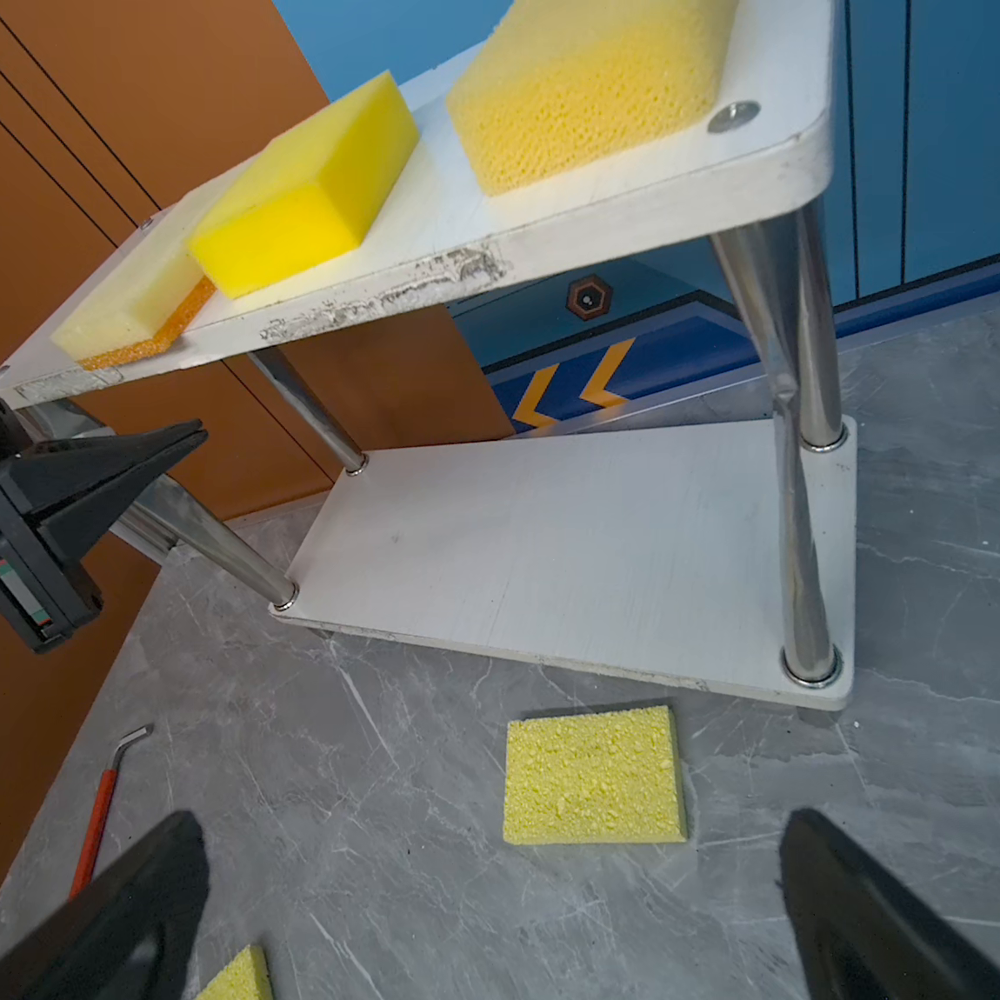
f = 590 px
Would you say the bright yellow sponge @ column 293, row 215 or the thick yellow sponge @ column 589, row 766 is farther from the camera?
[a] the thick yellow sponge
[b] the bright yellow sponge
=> [a] the thick yellow sponge
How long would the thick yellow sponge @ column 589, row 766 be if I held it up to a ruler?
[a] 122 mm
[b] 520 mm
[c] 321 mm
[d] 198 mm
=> [a] 122 mm
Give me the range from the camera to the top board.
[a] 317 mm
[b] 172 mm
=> [b] 172 mm
